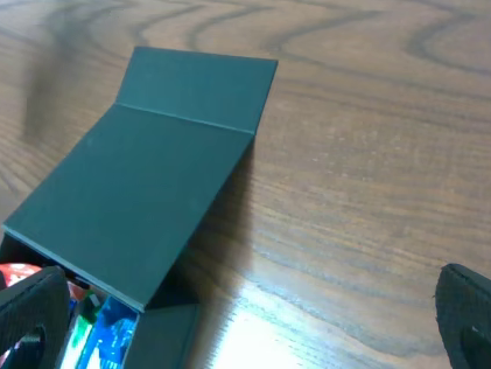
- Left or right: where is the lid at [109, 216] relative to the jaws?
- Left
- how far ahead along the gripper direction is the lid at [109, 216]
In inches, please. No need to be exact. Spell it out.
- Nine inches
